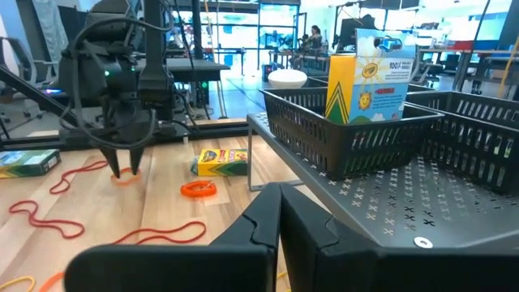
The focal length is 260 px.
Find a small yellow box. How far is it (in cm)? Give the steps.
Pixel: (222, 162)
Edge pixels: (197, 162), (246, 162)
Size in pixels = 246 - 197 = 49 px
Real size: about 9.5 cm
Depth = focal length * real size / size in pixels = 260 * 9.5 / 49 = 50.4 cm
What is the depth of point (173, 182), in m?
0.486
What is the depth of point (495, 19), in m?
3.348
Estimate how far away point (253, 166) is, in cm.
55.3
